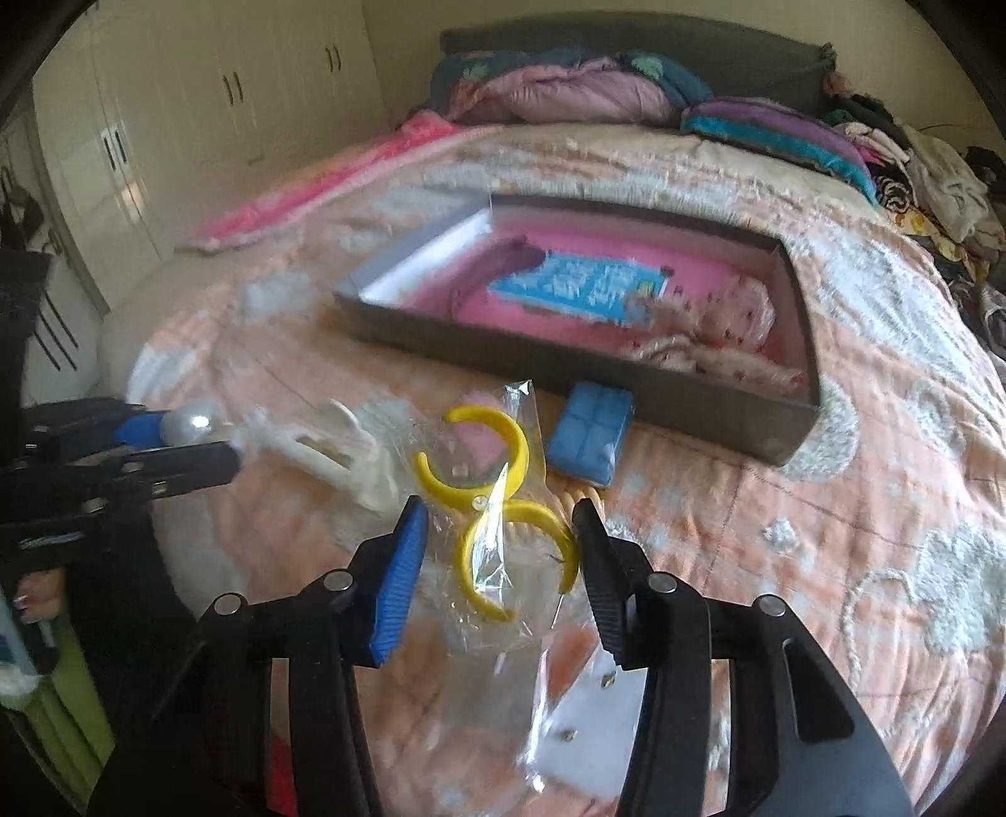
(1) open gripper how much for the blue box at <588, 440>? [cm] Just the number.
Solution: 3.0
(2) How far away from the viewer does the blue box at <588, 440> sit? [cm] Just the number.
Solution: 16.4
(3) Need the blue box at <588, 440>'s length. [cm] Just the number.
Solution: 4.5
